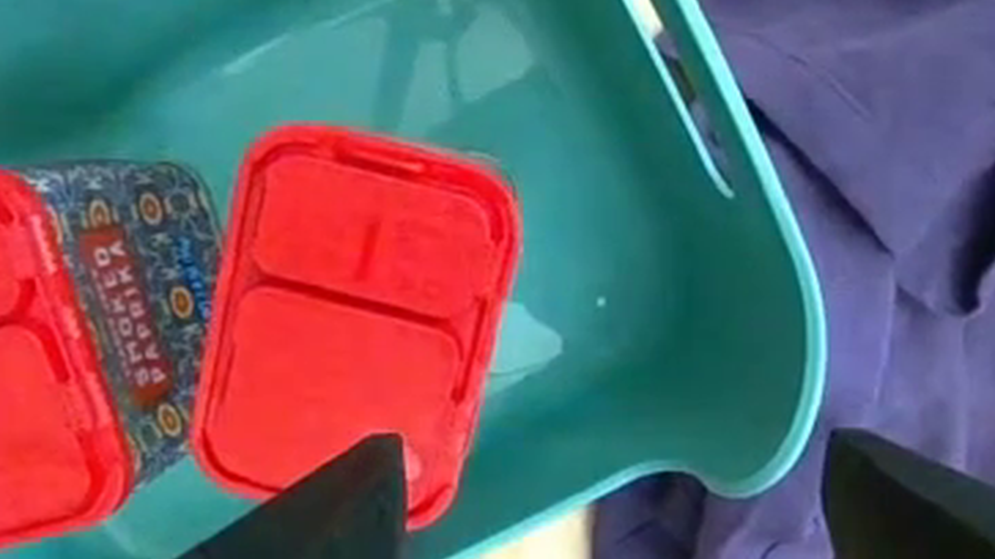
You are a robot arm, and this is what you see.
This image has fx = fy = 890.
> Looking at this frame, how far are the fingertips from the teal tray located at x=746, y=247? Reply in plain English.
The separation between the fingertips and the teal tray located at x=746, y=247 measures 76 mm.
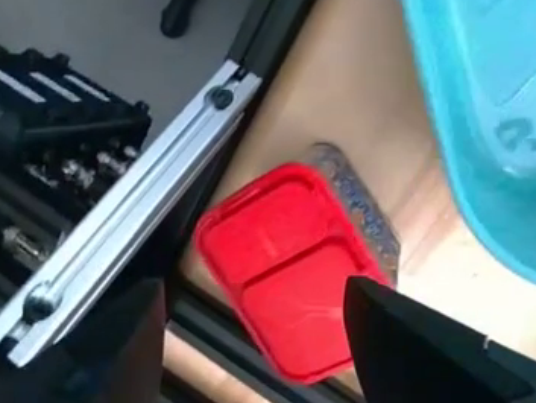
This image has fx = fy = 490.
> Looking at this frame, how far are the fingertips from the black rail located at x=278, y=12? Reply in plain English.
The separation between the fingertips and the black rail located at x=278, y=12 measures 156 mm.
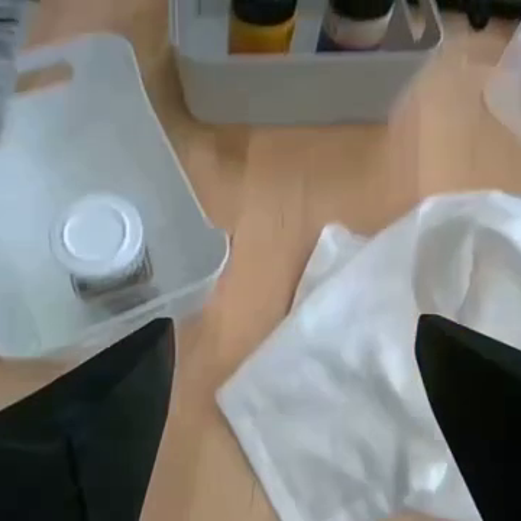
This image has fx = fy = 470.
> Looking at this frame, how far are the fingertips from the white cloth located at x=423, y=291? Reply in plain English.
The separation between the fingertips and the white cloth located at x=423, y=291 measures 237 mm.
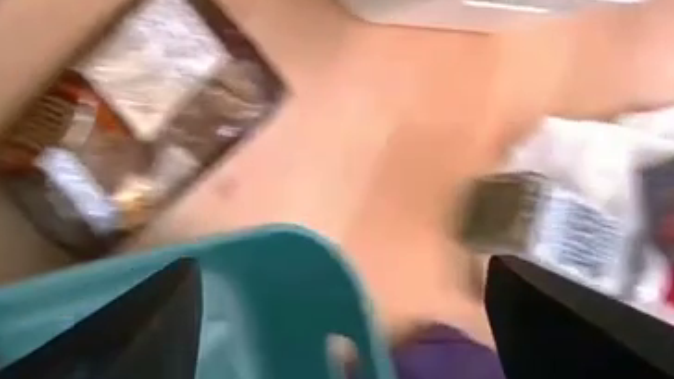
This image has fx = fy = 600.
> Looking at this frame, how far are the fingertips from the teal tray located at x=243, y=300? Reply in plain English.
The separation between the fingertips and the teal tray located at x=243, y=300 measures 156 mm.
